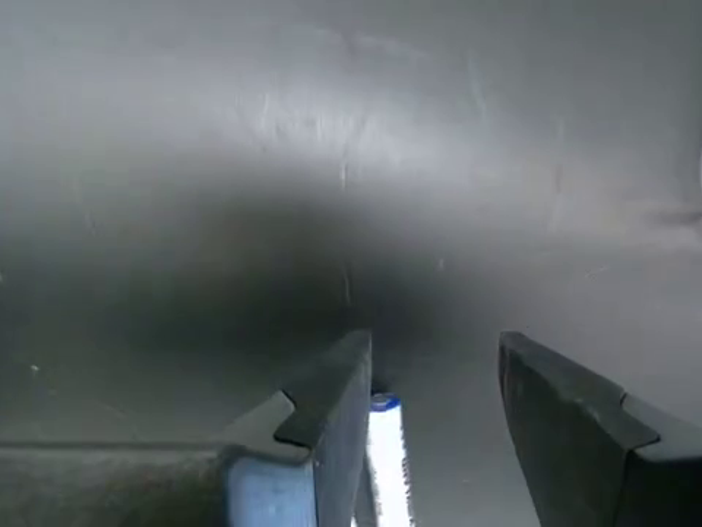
Question: Of the surface at column 323, row 495 and the surface at column 677, row 259, which lies nearer to the camera?
Answer: the surface at column 323, row 495

Question: What is the true 3D distance from the surface at column 323, row 495 to the surface at column 171, row 85? Spell it out.
Answer: nine centimetres

Question: Ranking the surface at column 101, row 502 and the surface at column 616, row 401 by distance from the camera, which comes out farther?
Answer: the surface at column 616, row 401

Question: The surface at column 616, row 401 from the surface at column 677, row 259, distance? Spell it out.
Answer: nine centimetres

Question: Can you tell me which is farther away, the surface at column 171, row 85 or the surface at column 436, row 505?
Answer: the surface at column 436, row 505

Question: Please tell me the depth of the surface at column 457, row 417 as seen from the camera. Spell it out.
Answer: thirteen centimetres

